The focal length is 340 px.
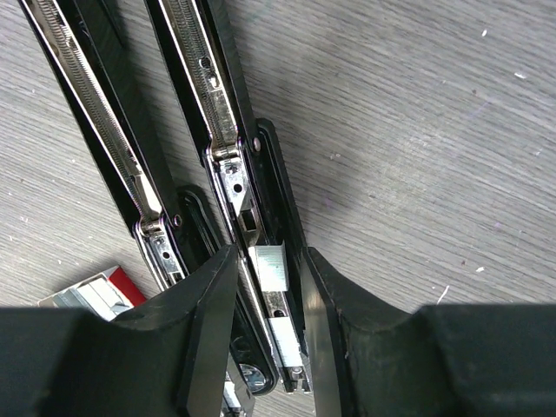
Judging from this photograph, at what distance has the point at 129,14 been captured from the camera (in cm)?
14.5

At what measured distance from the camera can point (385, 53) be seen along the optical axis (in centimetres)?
13.5

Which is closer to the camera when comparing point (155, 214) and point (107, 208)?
point (155, 214)

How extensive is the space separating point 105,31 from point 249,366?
0.650 feet

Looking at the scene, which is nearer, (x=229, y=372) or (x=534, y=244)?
(x=534, y=244)

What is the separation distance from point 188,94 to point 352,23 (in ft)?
0.228

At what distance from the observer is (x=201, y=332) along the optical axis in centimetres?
7.5

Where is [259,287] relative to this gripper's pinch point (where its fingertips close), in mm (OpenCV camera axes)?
(-5, 19, 16)

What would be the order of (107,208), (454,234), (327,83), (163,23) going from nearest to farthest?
(163,23)
(327,83)
(454,234)
(107,208)

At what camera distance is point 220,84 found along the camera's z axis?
0.128m

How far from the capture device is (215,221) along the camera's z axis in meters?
0.184

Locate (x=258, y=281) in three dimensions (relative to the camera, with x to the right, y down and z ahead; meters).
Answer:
(-0.007, 0.033, 0.164)

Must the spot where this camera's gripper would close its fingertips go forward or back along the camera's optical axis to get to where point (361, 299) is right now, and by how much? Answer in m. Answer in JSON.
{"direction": "back", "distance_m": 0.063}

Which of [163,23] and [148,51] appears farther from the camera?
[148,51]

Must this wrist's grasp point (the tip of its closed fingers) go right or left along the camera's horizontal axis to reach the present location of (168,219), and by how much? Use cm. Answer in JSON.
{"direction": "left", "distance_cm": 4.6}

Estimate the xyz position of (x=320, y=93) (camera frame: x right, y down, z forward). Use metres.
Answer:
(0.020, -0.051, 0.146)

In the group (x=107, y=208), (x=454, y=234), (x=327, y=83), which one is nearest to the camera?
(x=327, y=83)

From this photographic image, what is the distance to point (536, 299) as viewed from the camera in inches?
6.78

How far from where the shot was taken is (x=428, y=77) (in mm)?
136

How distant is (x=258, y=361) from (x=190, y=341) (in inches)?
6.53

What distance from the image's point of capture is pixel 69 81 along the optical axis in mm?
135

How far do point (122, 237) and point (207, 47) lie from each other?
0.128 metres

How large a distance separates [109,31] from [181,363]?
0.455 feet

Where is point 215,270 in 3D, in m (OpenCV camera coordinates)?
(-0.019, 0.019, 0.112)

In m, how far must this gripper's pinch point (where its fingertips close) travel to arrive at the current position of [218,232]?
0.046

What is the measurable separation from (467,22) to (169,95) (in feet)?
0.413

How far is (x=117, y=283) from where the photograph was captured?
0.207 meters
